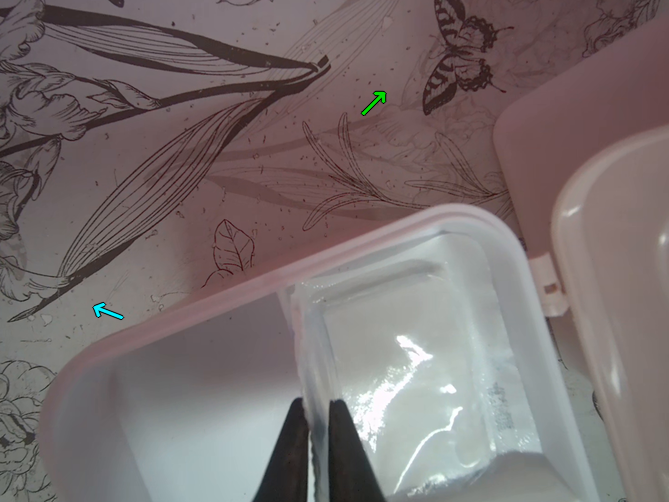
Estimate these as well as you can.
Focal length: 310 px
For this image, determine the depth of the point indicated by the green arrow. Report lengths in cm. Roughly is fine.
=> 23 cm
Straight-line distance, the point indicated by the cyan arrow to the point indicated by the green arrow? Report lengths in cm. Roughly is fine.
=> 25 cm
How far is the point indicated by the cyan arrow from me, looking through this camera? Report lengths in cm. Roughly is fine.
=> 20 cm
